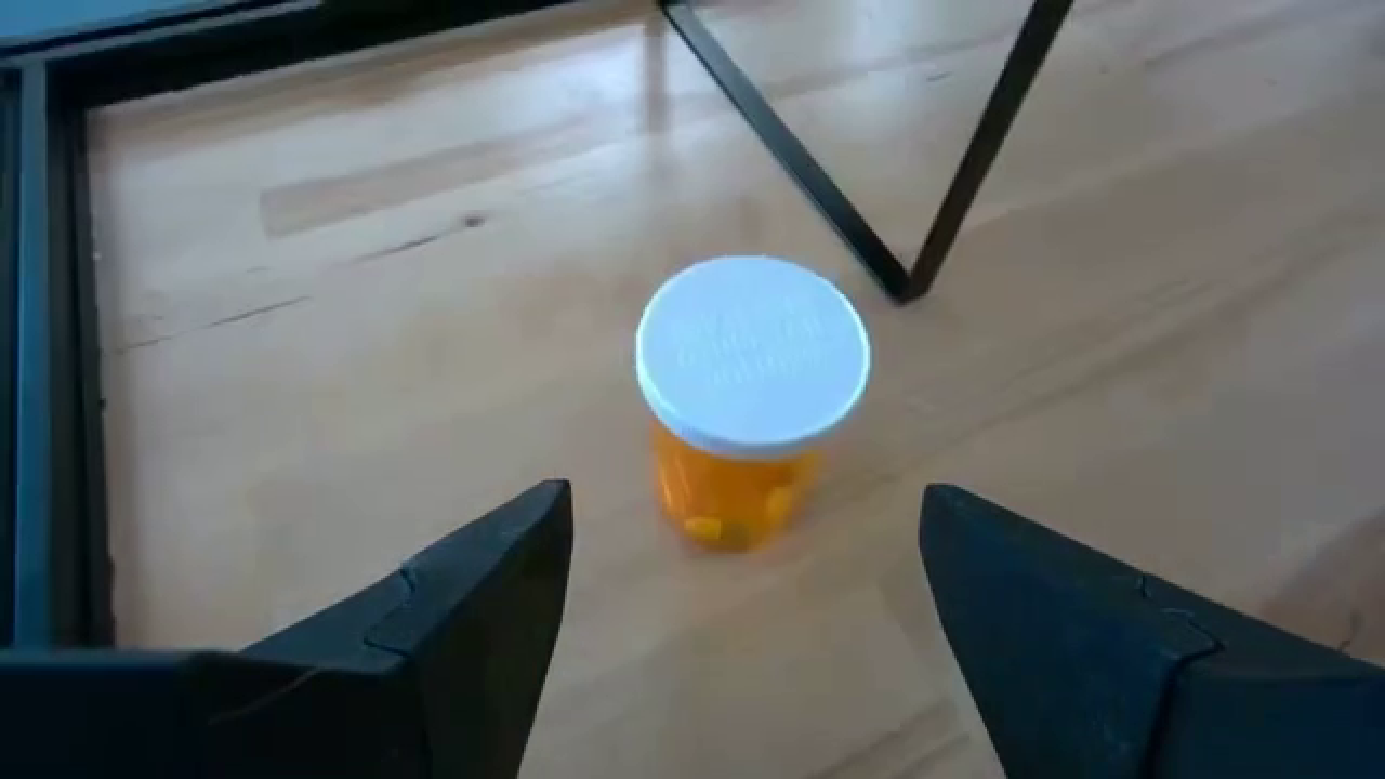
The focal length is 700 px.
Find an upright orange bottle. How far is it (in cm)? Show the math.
Location: (749, 433)
Opposite edges: (637, 341), (814, 441)
Span in pixels = sqrt((814 - 637)^2 + (441 - 341)^2) = 203 px
True span: about 3.8 cm
Distance from the camera = focal length * true span / span in pixels = 700 * 3.8 / 203 = 13.1 cm
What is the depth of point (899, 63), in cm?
28.9
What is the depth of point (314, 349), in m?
0.203
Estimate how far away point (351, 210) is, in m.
0.230
